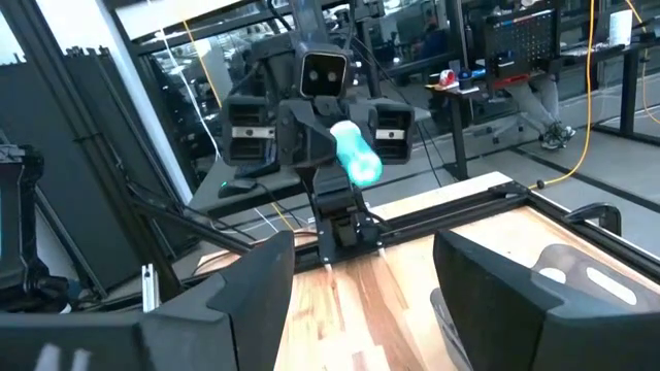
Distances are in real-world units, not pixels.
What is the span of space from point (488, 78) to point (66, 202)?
2.950 metres

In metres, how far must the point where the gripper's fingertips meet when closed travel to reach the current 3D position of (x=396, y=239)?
0.557

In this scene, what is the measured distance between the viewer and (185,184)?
335.0 cm

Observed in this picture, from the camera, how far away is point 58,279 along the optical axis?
63.5 cm

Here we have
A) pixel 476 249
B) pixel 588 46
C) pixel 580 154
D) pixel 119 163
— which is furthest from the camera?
pixel 580 154

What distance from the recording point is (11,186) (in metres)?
0.550

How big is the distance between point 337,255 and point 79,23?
3219 millimetres

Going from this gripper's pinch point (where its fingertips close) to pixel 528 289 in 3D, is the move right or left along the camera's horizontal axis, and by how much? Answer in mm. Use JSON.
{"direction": "right", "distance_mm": 27}

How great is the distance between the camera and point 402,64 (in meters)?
3.430

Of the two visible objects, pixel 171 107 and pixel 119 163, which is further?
pixel 171 107

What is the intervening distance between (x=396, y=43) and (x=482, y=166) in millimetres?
1542

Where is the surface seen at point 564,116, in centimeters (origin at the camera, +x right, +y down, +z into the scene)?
(211.2, -62.9, 309.3)

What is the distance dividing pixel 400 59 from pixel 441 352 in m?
3.393

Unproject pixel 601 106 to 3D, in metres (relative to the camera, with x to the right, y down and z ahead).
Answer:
(2.557, -0.754, 3.212)

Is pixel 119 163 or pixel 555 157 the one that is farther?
pixel 555 157

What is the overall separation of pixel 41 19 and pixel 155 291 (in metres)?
0.454

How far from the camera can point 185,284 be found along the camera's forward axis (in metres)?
0.659

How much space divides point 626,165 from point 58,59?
2899mm

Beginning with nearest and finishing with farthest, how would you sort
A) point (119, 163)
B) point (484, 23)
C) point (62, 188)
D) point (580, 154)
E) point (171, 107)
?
1. point (119, 163)
2. point (484, 23)
3. point (62, 188)
4. point (580, 154)
5. point (171, 107)

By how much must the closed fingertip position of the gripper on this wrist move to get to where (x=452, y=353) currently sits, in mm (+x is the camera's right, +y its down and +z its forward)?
(123, 181, 281)

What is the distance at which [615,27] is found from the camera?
2093 mm

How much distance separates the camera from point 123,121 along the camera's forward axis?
276.7cm

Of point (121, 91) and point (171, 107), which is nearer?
point (121, 91)

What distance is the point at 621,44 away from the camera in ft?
6.831

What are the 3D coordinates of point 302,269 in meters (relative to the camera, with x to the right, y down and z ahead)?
(-0.068, 0.163, 0.642)

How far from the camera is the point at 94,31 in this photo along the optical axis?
2.749 metres

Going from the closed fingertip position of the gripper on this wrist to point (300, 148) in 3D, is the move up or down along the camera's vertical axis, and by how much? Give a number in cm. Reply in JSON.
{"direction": "up", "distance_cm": 4.8}
